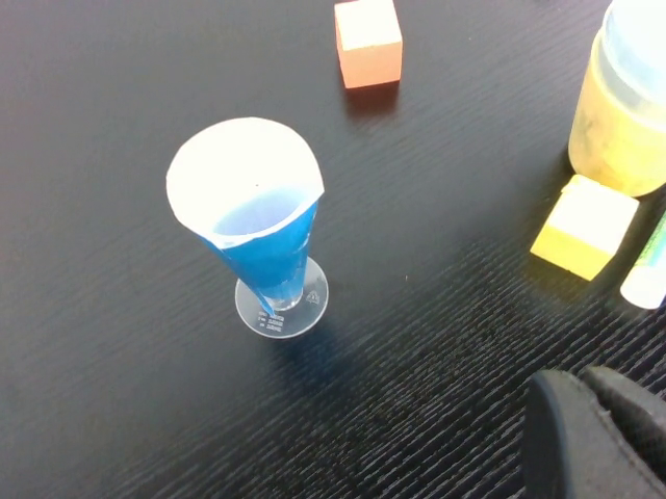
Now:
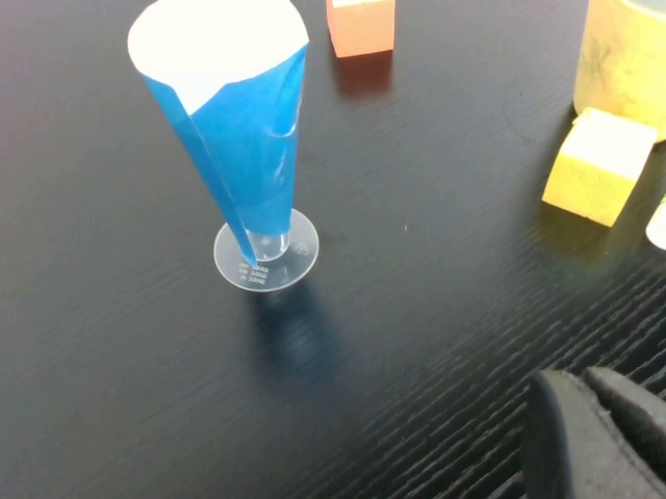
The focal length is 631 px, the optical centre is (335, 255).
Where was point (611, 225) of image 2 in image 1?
[590, 279]
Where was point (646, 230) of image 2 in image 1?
[621, 289]
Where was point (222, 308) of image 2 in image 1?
[244, 354]
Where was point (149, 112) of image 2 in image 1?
[170, 146]
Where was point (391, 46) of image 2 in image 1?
[398, 77]
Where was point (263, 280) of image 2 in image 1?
[280, 327]
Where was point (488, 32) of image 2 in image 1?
[493, 61]
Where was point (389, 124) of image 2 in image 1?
[395, 164]
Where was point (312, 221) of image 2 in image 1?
[323, 269]
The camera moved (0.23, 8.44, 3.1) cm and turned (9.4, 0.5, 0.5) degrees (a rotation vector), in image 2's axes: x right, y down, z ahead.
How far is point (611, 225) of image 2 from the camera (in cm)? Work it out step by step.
In image 1: (590, 279)
Lens distortion: small
With the camera's turn undone = (590, 279) rotated by (-9.4, -0.5, -0.5) degrees = (589, 382)
Shift in y = 382 - 225 = 157 px
Pixels from centre = 382 - 255 = 127 px
Depth = (focal length * move down - pixels from centre * move ahead) / shift = (631 * 8.44 - 127 * 3.1) / 157 = (5325.64 - 393.7) / 157 = 4931.94 / 157 = 31.4 cm
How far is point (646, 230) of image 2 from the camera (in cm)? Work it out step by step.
In image 1: (621, 289)
Lens distortion: small
With the camera's turn undone = (621, 289) rotated by (-9.4, -0.5, -0.5) degrees = (621, 392)
Shift in y = 392 - 230 = 162 px
Pixels from centre = 392 - 255 = 137 px
Depth = (focal length * move down - pixels from centre * move ahead) / shift = (631 * 8.44 - 137 * 3.1) / 162 = (5325.64 - 424.7) / 162 = 4900.94 / 162 = 30.3 cm
